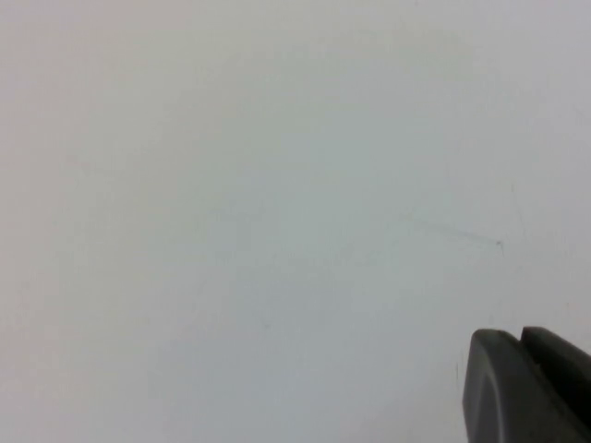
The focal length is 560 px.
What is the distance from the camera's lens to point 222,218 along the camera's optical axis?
402 mm

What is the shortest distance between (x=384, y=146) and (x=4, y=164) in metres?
0.28

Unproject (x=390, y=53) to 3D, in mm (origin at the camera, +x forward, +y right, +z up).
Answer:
(399, 65, 123)

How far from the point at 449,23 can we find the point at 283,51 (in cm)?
11.8

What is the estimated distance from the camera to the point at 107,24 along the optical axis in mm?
413

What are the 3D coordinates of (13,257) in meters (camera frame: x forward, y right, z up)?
(0.410, -0.206, -0.021)

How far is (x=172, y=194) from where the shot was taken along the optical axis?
40.5 centimetres

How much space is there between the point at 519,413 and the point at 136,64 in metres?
0.39

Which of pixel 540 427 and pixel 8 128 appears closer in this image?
pixel 540 427

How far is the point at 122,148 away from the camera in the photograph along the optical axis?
40.9cm

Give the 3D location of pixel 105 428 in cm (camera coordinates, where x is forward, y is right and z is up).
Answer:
(40.0, -13.6, -14.2)

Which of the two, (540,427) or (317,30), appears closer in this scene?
(540,427)

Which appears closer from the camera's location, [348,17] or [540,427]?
[540,427]

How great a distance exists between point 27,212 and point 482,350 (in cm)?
38.3

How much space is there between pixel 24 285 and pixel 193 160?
0.499 ft

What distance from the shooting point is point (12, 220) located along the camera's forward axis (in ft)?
1.35

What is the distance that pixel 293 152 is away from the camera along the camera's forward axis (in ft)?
1.31

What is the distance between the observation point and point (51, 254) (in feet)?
1.34

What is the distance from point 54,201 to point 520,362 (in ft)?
1.25

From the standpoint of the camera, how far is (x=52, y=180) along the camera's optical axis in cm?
41.1

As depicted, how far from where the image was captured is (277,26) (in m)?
0.41
